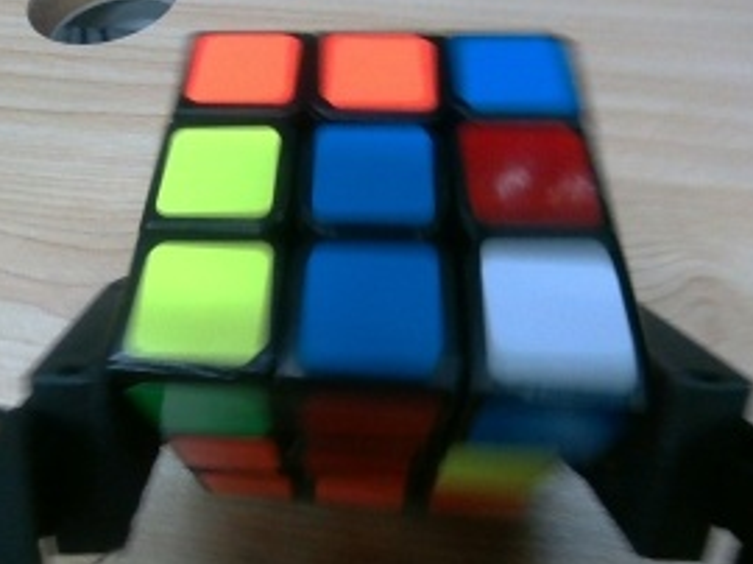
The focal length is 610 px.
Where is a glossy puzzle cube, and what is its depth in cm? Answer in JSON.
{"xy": [375, 353], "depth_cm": 6.2}
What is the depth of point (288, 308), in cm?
6.5
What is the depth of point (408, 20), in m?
0.179
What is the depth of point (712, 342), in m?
0.118
